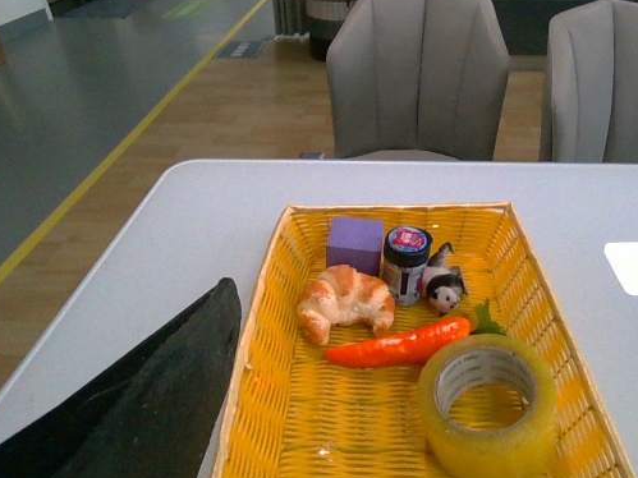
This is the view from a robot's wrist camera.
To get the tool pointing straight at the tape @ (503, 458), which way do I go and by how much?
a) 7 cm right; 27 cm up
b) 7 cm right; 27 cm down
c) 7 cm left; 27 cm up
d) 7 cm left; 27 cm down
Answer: b) 7 cm right; 27 cm down
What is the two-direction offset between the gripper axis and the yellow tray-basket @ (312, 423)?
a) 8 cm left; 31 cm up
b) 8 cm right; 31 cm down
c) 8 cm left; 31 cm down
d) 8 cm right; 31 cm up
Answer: c) 8 cm left; 31 cm down
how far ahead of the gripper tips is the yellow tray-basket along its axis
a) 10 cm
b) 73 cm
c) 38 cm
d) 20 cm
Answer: d) 20 cm
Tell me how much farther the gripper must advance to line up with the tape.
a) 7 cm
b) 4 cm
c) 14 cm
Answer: c) 14 cm
